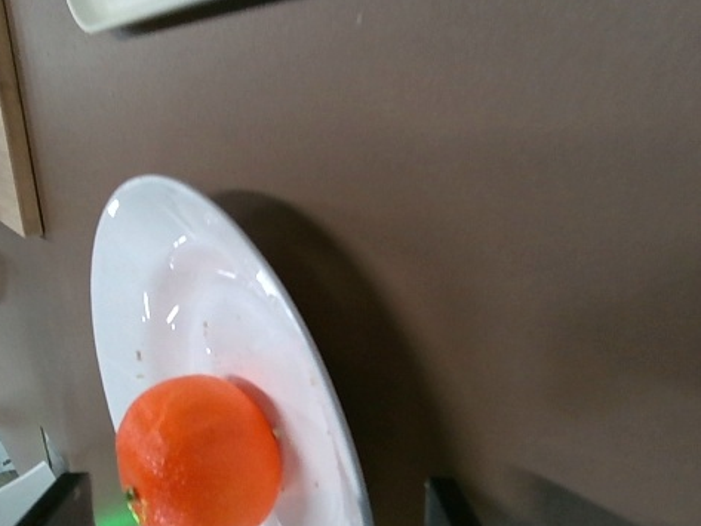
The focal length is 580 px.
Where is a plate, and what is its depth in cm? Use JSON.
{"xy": [314, 517], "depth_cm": 22.3}
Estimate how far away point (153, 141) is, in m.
0.290
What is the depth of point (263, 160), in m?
0.220
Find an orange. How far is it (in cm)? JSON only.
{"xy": [199, 467], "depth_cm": 21.1}
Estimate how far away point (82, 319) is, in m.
0.464
